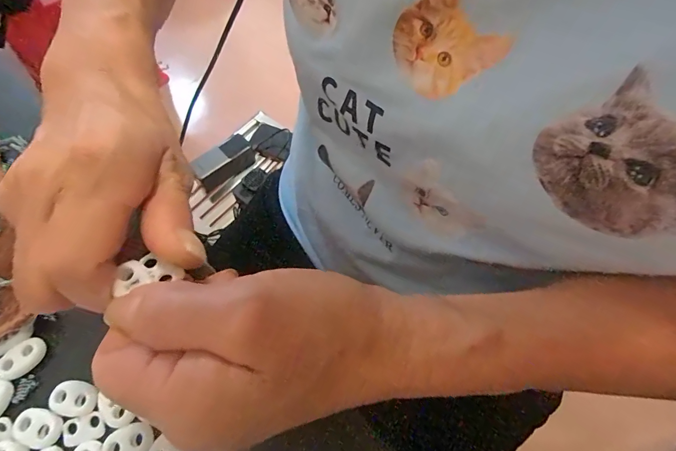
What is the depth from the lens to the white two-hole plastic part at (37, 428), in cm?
16.8
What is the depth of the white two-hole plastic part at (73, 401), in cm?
17.4
